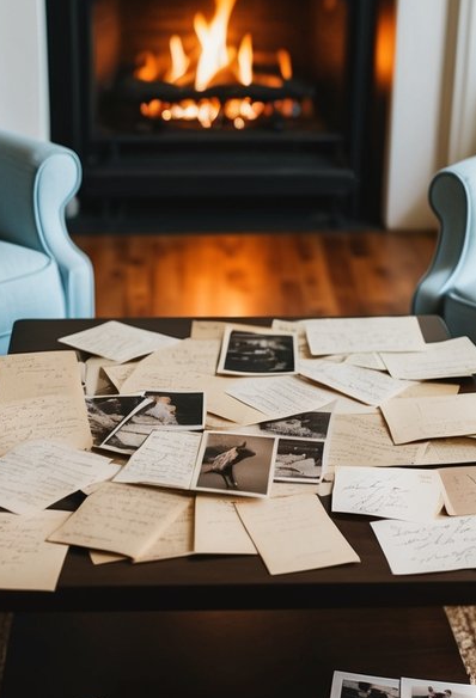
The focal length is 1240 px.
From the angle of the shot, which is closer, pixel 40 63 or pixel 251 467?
pixel 251 467

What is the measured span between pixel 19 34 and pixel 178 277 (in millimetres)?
805

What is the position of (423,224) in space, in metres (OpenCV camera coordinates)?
(0.55, -0.37, 3.62)

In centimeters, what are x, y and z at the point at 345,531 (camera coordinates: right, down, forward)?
(13, 22, 156)

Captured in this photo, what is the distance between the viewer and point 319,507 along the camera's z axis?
159 cm

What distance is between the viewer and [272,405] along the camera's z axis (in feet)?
5.92

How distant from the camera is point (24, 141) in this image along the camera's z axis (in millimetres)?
2374

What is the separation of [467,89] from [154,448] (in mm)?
2058

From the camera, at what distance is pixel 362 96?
3504mm

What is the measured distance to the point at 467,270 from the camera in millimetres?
2247

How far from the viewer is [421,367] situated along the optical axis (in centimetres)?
191

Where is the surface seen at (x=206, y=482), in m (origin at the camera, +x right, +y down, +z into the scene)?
(-0.04, 0.17, 1.63)

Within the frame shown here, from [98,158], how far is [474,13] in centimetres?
114

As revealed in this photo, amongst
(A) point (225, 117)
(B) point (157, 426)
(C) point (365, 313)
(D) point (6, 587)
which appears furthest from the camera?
(A) point (225, 117)

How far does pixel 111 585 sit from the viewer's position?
144cm

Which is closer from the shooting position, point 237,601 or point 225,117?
point 237,601

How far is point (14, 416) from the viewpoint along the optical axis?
1763 mm

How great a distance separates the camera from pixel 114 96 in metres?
3.64

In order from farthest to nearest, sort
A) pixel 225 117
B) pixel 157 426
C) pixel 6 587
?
pixel 225 117 → pixel 157 426 → pixel 6 587

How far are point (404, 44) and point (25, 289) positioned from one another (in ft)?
5.21

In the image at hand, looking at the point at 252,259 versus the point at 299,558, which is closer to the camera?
the point at 299,558

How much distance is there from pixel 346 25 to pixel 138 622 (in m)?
2.09

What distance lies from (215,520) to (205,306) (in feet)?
5.18
